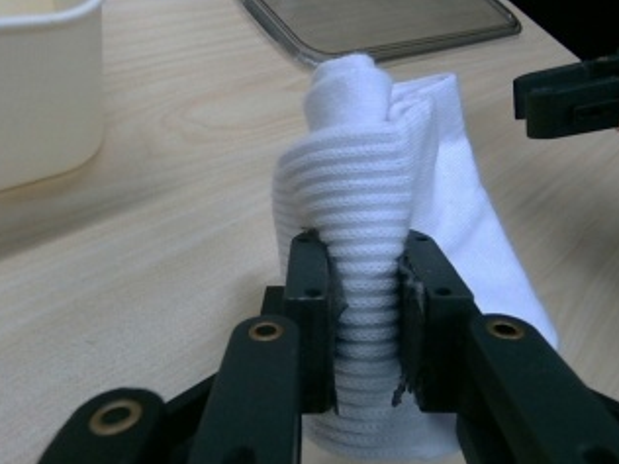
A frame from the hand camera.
Between the white cloth at pixel (371,292) and the surface at (582,114), the one closer to the camera is the white cloth at pixel (371,292).
Of the two, the surface at (298,288) and the surface at (51,53), the one nearest the camera is the surface at (298,288).
In this image, the depth of the surface at (106,380) is roughly 14.8 cm.
The estimated depth of the surface at (96,224) from the camera is 17.9 cm.
By my estimate, the surface at (314,249) is 9.1 cm from the camera.
In this image, the depth of the surface at (500,200) is roughly 27.4 cm.
